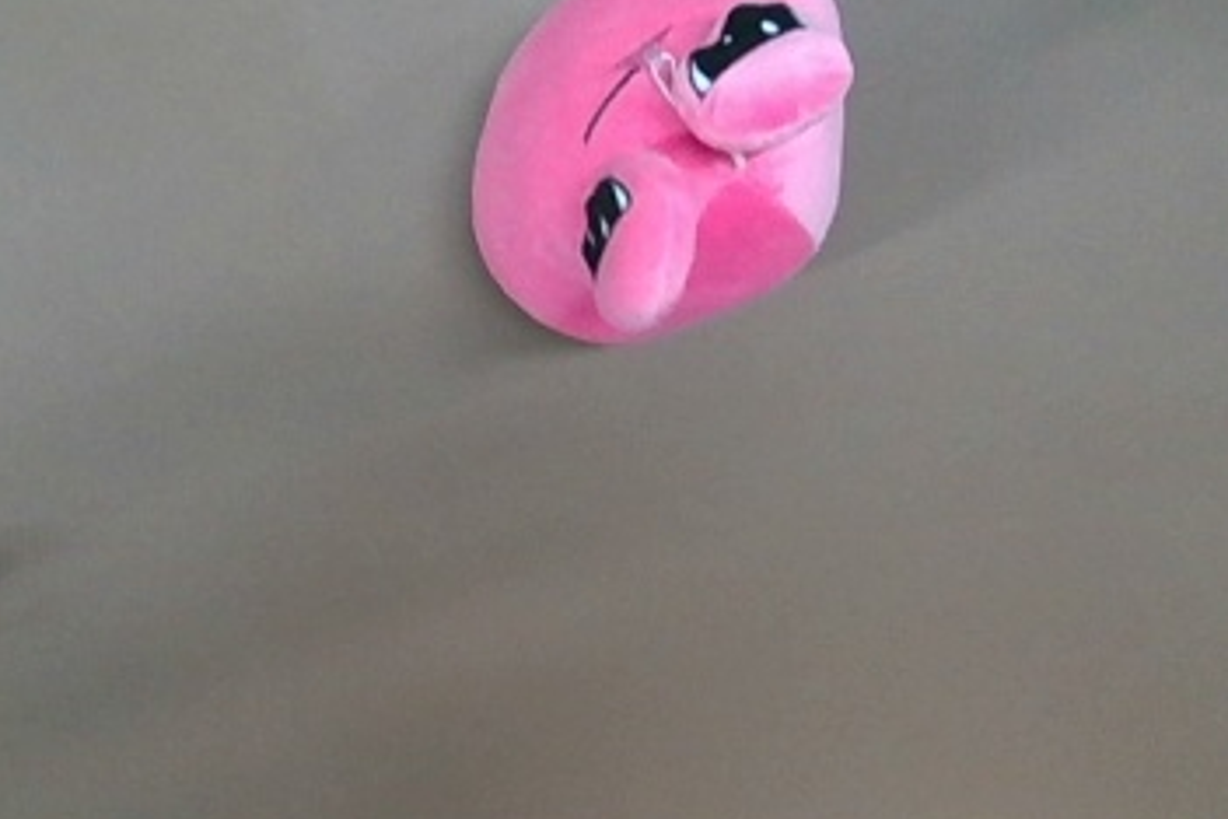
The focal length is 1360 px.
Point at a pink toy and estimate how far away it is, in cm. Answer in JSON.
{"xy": [659, 155], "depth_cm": 47.3}
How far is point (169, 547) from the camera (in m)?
0.721
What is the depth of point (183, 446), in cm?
70.4
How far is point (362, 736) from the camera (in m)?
0.749
